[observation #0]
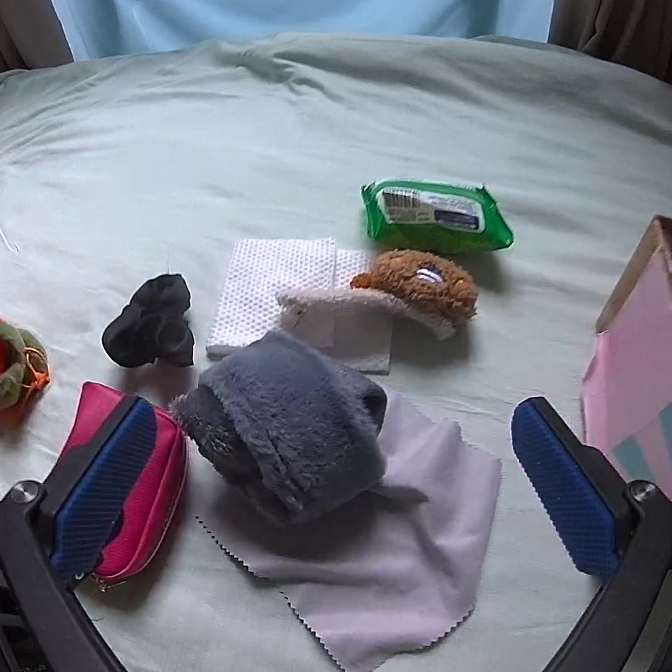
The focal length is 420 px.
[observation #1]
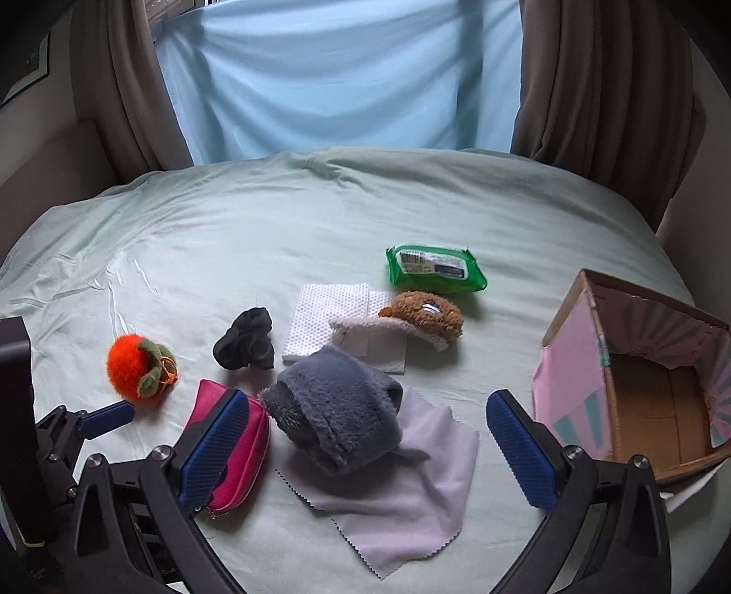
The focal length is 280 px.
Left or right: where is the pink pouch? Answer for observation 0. Left.
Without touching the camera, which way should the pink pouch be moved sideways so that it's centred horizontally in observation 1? Right.
